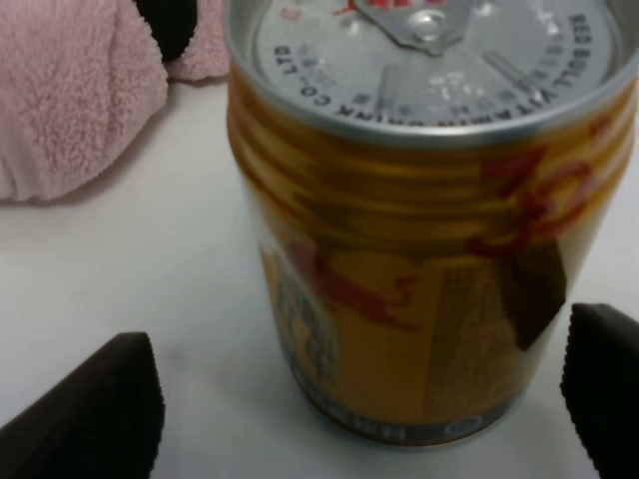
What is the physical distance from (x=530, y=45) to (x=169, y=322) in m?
0.112

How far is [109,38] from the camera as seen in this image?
0.162 meters

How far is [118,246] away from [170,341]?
0.120 feet

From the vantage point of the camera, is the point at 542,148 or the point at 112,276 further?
the point at 112,276

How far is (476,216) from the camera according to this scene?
7.4 cm

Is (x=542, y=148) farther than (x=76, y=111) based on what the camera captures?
No

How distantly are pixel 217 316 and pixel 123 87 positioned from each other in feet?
0.229

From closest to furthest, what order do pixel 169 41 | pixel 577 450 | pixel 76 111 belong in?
pixel 577 450
pixel 76 111
pixel 169 41

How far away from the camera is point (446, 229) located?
7.5cm

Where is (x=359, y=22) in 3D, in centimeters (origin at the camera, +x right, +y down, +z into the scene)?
(0.6, -3.2, 8.9)

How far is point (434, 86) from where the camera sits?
79 mm

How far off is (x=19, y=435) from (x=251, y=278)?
8.8 centimetres

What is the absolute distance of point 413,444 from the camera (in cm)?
12.9

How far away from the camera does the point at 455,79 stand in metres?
0.079

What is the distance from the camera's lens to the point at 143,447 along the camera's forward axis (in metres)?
0.107

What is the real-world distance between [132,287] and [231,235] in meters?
0.031

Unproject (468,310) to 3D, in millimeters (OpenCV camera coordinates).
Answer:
(21, 10, 88)

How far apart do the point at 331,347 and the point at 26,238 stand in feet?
0.377

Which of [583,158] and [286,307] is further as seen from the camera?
[286,307]

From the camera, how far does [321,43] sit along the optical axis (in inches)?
3.39

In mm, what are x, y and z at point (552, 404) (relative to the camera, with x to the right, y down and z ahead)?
(53, 38, 140)

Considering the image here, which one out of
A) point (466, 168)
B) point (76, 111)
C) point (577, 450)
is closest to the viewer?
point (466, 168)

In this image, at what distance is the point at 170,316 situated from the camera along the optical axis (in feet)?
0.522
